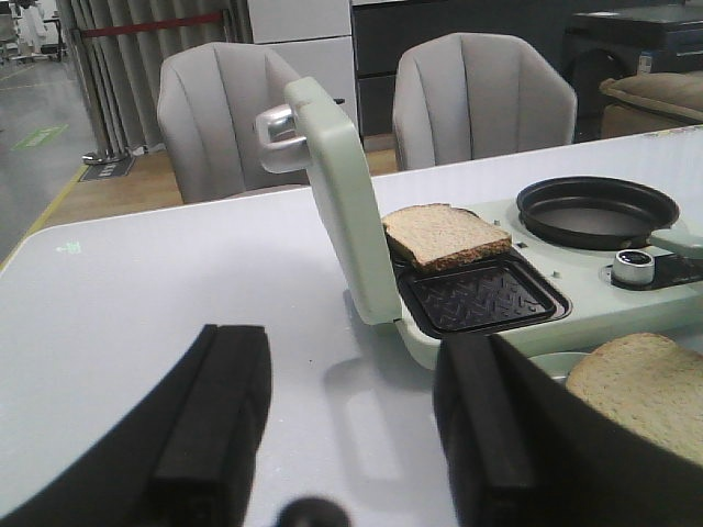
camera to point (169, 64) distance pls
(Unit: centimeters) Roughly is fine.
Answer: roughly 160 cm
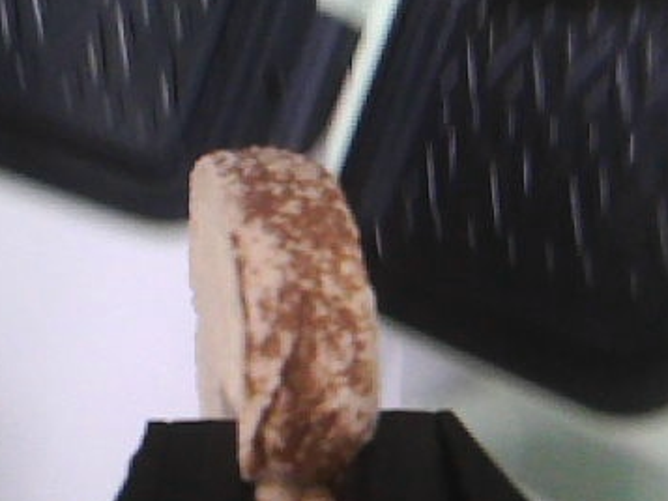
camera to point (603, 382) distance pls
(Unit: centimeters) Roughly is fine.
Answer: roughly 22 cm
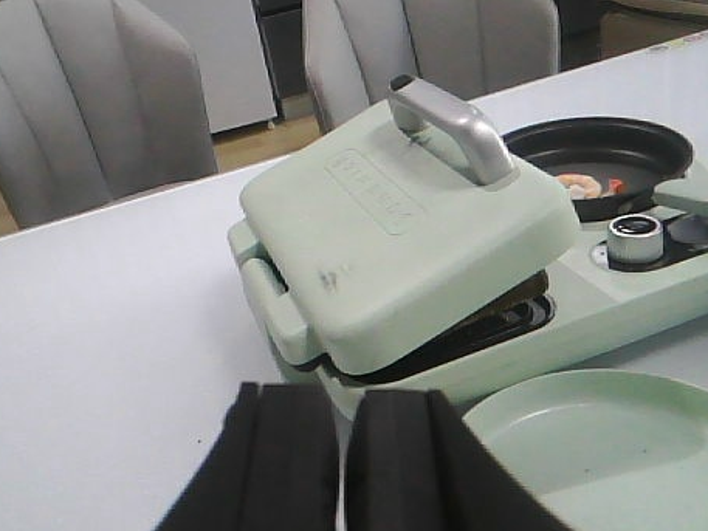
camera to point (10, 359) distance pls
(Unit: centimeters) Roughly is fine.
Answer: roughly 63 cm
